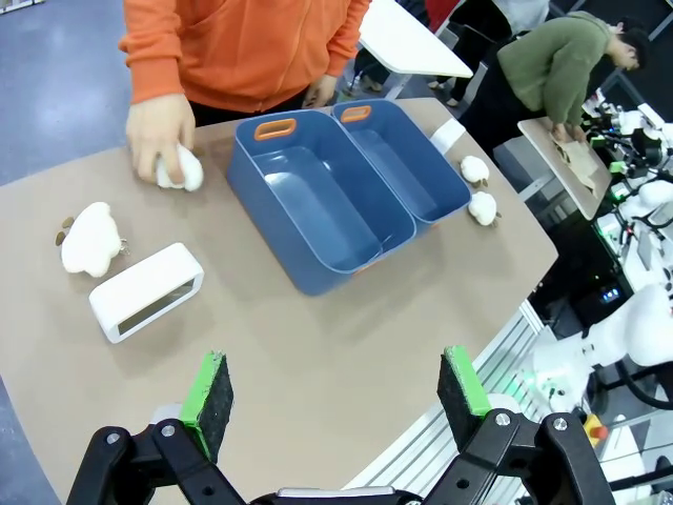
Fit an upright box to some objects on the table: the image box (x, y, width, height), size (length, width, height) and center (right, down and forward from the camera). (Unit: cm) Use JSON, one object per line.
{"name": "white rectangular box", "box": [89, 243, 115, 100], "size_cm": [13.2, 5.7, 6.9], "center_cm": [-22.6, 5.2, 41.1]}
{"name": "blue plastic storage bin", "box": [227, 110, 188, 186], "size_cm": [28.5, 21.0, 9.6], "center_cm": [-3.5, -9.1, 59.2]}

